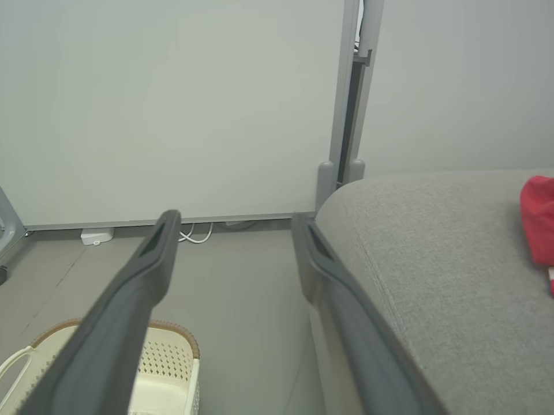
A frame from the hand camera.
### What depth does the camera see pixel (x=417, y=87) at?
Pixel (x=417, y=87) sits about 67.6 centimetres away.

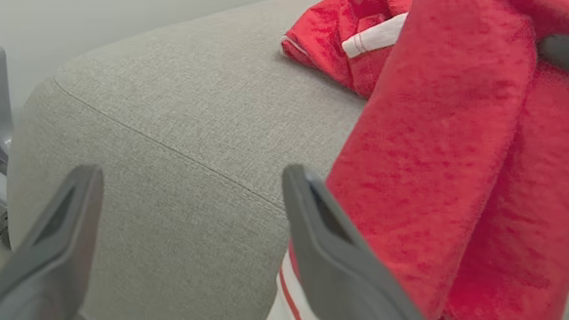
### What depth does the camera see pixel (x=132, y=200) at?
Pixel (x=132, y=200) sits about 37.8 centimetres away.

